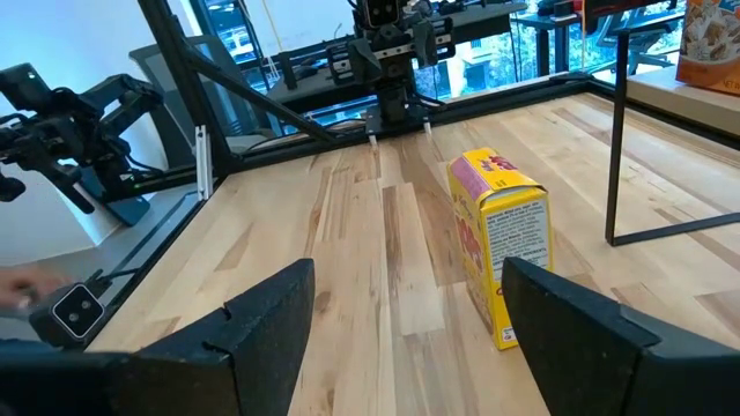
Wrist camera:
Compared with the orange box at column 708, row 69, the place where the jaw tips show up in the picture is lower.
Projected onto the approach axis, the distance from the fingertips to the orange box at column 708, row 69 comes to 12.9 cm.
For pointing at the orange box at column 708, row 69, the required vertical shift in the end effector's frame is up.
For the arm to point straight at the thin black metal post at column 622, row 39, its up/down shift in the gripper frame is 7.5 cm up.
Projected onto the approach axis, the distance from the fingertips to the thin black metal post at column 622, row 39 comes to 18.5 cm.
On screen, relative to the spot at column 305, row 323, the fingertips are higher.
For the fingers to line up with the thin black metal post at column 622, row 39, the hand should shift 15.8 cm to the right.
